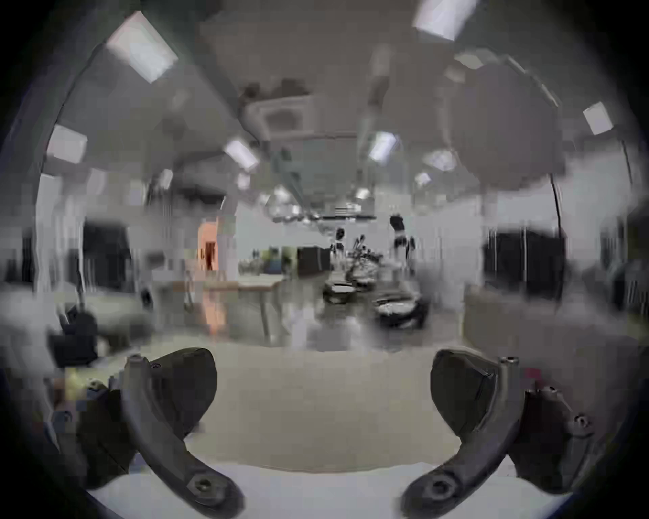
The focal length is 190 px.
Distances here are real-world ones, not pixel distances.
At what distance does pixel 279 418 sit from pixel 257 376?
0.354 m

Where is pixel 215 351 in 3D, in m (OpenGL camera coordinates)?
(-0.789, -0.666, -1.147)

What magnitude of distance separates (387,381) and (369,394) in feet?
0.357

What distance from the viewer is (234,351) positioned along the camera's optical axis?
1.154 metres

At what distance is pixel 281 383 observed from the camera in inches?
30.42

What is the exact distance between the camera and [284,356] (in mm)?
1057

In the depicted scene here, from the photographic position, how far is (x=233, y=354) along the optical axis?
3.621 feet

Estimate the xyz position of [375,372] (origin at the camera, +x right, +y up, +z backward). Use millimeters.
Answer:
(234, -518, -762)

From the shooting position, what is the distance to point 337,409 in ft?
1.849

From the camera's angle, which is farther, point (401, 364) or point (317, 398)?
point (401, 364)

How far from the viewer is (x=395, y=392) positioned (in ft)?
1.945

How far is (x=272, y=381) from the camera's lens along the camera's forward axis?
0.787m

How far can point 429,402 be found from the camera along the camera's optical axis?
0.481 m

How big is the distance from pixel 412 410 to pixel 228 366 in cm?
100.6

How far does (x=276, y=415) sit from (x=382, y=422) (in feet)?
1.254

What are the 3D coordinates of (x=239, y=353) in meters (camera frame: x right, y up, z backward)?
(-0.578, -0.635, -1.124)

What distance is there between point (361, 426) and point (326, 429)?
113 millimetres

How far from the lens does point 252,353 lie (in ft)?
3.659

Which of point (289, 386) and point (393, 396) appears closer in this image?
point (393, 396)

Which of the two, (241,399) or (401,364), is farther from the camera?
(401,364)

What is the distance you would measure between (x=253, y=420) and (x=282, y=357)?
0.529 m
